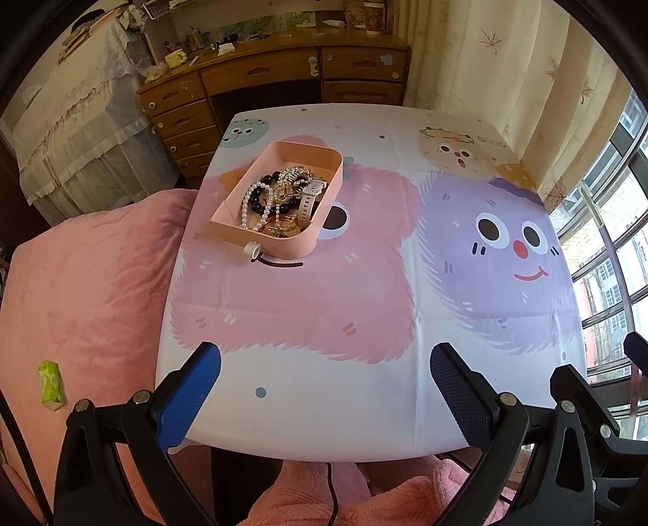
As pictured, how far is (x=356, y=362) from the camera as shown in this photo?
0.264 m

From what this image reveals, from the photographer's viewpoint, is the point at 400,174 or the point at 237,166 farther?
the point at 237,166

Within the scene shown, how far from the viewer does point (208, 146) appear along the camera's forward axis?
1.048m

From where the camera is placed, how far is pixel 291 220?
33.6 cm

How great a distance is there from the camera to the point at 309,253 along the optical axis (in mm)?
322

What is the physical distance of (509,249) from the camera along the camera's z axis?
1.007ft

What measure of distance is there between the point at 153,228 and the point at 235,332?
1.472 feet

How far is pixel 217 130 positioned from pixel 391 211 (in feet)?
3.466

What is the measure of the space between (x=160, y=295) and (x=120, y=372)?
0.210 metres

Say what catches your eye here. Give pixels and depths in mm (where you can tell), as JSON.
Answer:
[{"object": "white ring", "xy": [252, 249]}, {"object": "pink tray", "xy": [284, 243], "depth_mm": 283}, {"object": "table", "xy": [365, 413], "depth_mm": 240}]

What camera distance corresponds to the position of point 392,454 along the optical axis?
0.216m

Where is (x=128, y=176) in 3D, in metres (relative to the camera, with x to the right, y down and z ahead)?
(-1.080, -0.547, 0.997)

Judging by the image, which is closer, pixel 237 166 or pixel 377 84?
pixel 237 166

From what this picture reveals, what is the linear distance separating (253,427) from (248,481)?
0.710 metres

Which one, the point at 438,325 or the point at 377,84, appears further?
the point at 377,84

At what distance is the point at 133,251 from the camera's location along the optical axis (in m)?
0.498

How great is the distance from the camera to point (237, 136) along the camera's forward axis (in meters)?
0.450

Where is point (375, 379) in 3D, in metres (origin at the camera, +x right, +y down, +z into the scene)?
(0.058, 0.116, 0.254)
